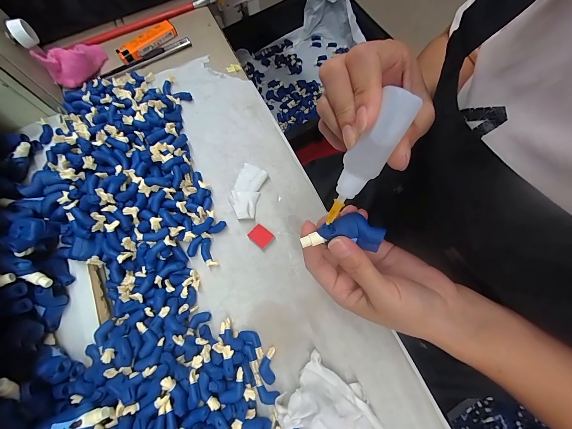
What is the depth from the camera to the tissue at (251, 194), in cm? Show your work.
Edge pixels: (256, 166), (237, 219)
True size across the view ≈ 5.9 cm
Size in pixels = √((256 - 237)² + (219 - 166)²) = 56 px
Focal length ≈ 280 px
Distance from the camera = focal length · true size / size in pixels = 280 · 5.9 / 56 = 29.5 cm
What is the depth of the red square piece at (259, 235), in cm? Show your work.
Edge pixels: (252, 229), (269, 244)
True size across the view ≈ 2.3 cm
Size in pixels = √((269 - 252)² + (244 - 229)²) = 23 px
Distance from the camera = focal length · true size / size in pixels = 280 · 2.3 / 23 = 28.0 cm
